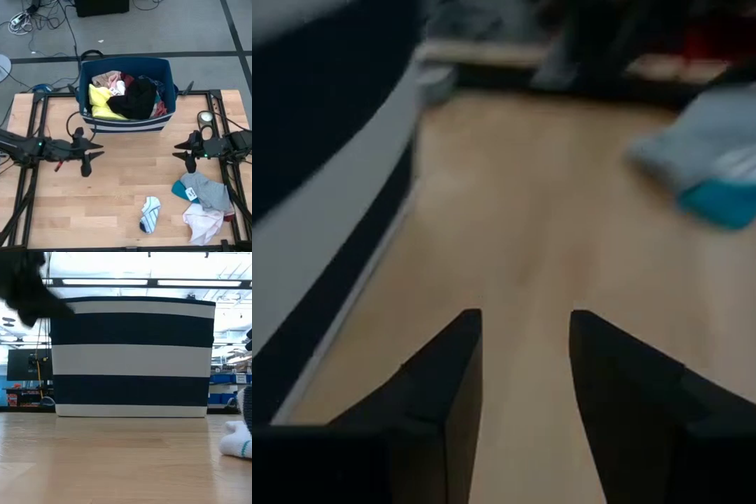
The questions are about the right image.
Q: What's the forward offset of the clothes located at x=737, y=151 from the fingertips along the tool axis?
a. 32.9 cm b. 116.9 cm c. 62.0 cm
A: a
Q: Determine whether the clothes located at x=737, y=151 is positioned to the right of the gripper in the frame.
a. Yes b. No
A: a
